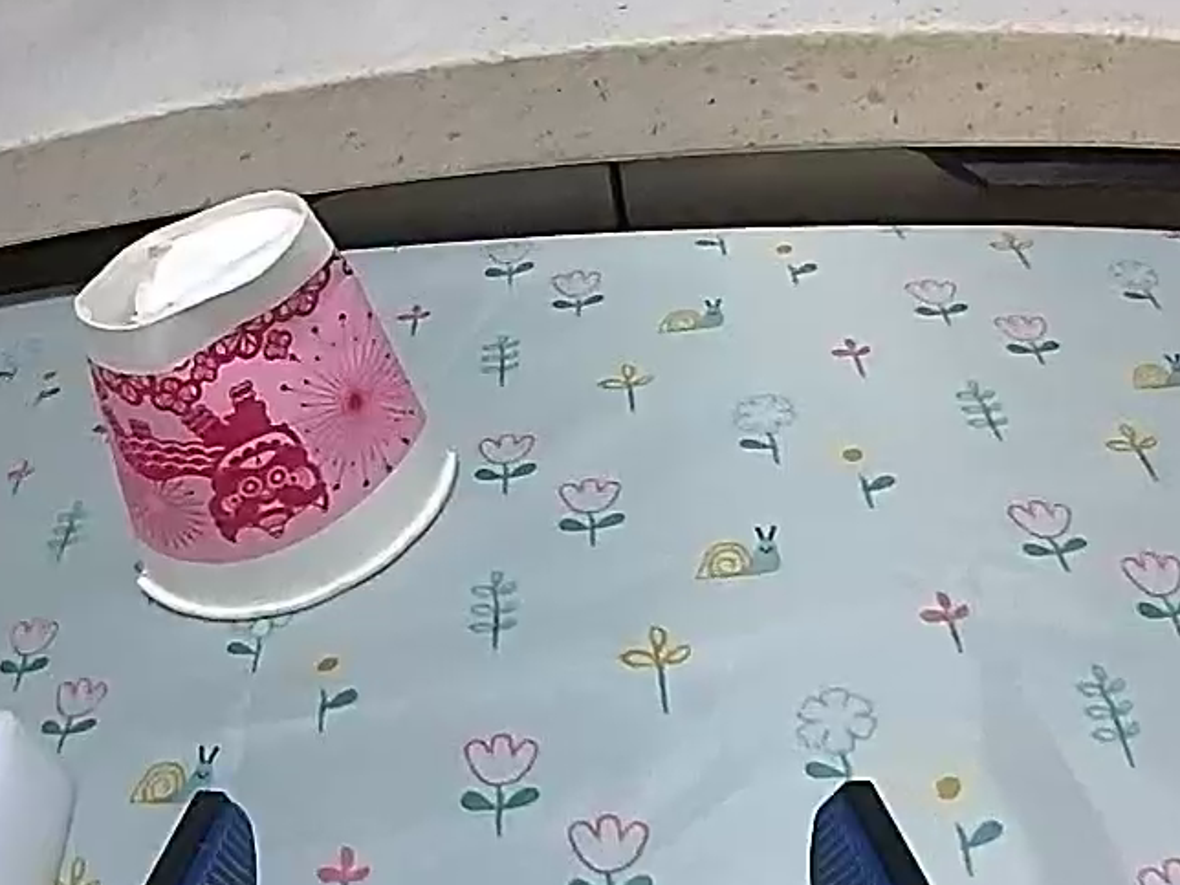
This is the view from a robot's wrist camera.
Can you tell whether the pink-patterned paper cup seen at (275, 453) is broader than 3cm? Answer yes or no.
Yes.
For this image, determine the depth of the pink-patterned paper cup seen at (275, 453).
Roughly 0.246m from the viewpoint.
